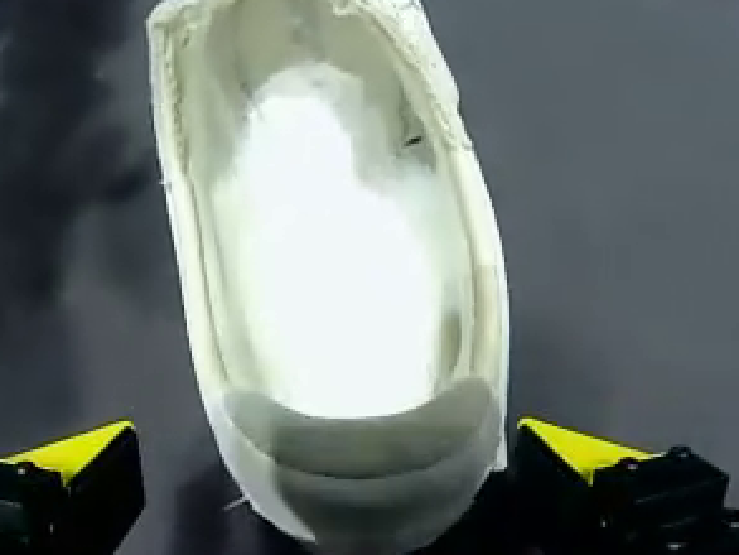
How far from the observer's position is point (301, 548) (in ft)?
0.565

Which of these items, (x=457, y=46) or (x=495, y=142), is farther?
(x=457, y=46)

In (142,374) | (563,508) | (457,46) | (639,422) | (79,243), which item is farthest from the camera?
(457,46)

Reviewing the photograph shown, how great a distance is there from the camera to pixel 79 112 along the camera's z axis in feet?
0.818

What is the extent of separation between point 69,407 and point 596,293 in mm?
218

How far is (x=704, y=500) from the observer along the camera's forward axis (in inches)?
2.72

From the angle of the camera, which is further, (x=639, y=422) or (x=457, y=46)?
(x=457, y=46)

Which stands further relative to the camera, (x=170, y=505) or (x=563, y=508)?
(x=170, y=505)

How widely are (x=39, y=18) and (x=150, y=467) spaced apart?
12.08 inches

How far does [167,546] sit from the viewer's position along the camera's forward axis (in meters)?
0.174

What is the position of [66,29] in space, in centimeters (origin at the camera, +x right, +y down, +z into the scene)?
(-19.3, -15.8, 27.8)

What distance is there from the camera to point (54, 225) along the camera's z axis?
22.5 cm

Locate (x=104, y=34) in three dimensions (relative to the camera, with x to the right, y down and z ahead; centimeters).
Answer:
(-15.9, -14.6, 27.1)

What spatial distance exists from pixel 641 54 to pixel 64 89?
32.0 centimetres

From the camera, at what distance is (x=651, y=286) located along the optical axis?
0.641 feet

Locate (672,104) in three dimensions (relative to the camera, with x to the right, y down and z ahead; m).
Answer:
(0.151, -0.082, 0.225)

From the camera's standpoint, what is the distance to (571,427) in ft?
0.590

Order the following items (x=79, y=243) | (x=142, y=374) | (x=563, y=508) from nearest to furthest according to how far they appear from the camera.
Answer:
(x=563, y=508) → (x=142, y=374) → (x=79, y=243)

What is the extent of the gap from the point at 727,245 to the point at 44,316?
306mm

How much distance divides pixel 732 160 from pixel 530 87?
0.108 metres

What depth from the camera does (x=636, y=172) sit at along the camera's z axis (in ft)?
0.700

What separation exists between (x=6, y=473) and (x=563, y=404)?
17.3 centimetres

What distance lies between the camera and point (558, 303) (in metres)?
0.196
